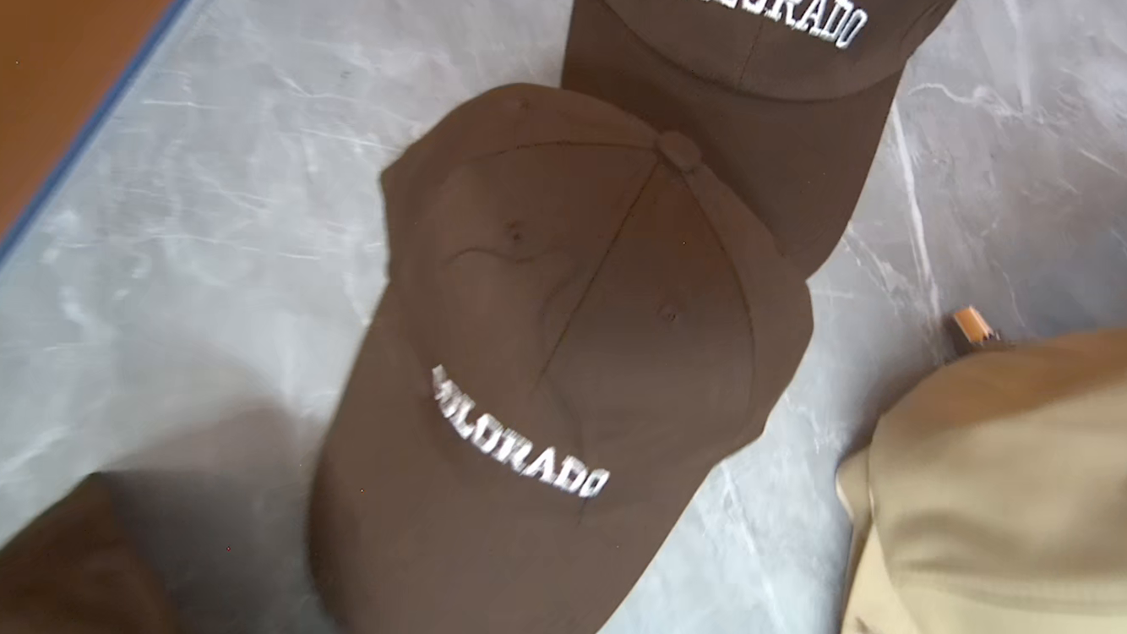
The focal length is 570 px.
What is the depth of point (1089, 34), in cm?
30.2
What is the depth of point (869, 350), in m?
0.283
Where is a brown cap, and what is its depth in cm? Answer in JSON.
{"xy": [589, 333], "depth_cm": 17.6}
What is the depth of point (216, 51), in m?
0.286
